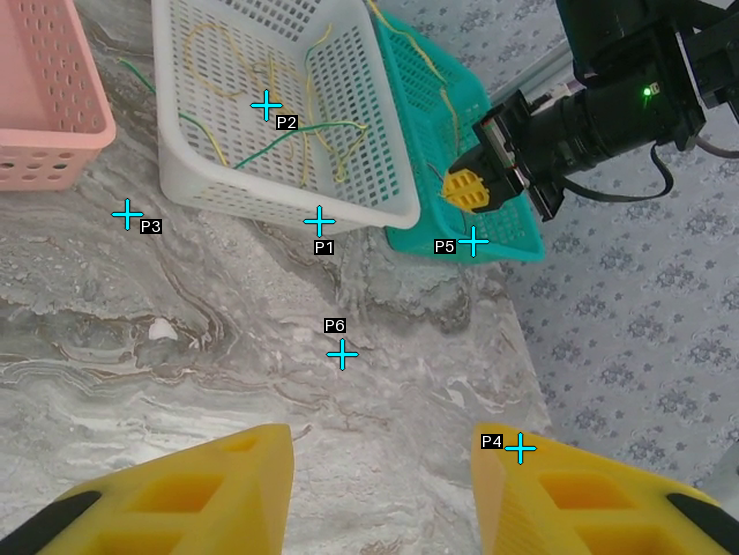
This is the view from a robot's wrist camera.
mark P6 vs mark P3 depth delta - 101 millimetres
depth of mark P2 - 522 millimetres
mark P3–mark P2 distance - 228 millimetres
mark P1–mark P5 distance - 187 millimetres
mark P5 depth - 532 millimetres
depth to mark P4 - 79 millimetres
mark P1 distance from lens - 461 millimetres
